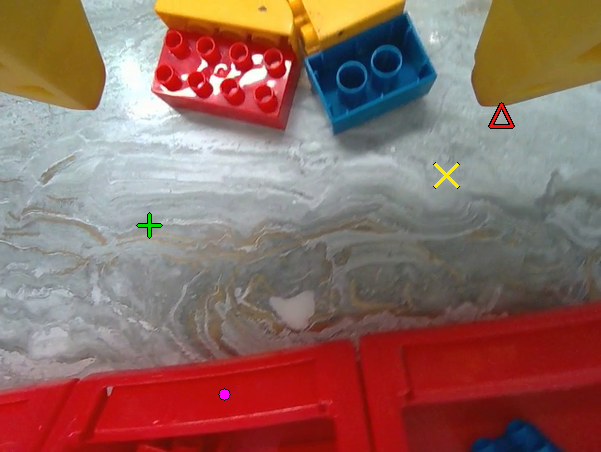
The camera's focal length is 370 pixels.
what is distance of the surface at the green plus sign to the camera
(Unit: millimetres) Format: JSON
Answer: {"result_mm": 189}
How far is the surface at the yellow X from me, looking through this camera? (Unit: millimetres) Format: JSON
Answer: {"result_mm": 171}
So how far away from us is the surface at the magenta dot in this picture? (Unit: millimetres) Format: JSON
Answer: {"result_mm": 138}
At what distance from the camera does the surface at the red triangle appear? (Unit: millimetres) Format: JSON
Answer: {"result_mm": 170}
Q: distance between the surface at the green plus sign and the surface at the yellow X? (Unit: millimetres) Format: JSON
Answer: {"result_mm": 149}
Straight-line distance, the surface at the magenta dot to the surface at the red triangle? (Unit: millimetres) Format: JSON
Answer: {"result_mm": 171}
